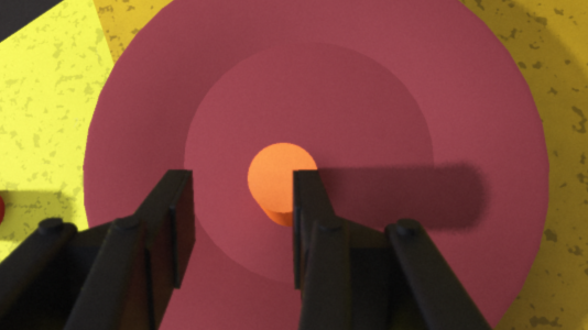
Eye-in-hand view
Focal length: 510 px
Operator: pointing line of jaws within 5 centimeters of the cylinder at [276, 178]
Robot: Yes.
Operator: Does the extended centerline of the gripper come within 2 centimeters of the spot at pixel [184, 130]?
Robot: No.
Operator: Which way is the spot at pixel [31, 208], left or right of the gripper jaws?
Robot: Should be left.
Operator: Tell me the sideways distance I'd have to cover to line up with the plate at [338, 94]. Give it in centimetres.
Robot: Roughly 4.1 centimeters right.
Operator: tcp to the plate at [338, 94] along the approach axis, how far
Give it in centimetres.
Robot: Estimated 13.5 centimeters.
